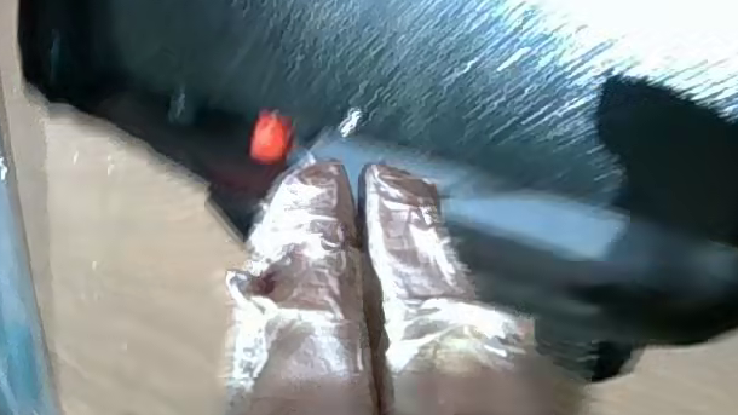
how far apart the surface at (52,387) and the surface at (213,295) 0.22 meters
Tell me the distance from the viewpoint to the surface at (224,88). 0.29 meters
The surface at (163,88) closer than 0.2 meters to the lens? nope
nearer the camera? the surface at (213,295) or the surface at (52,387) the surface at (213,295)
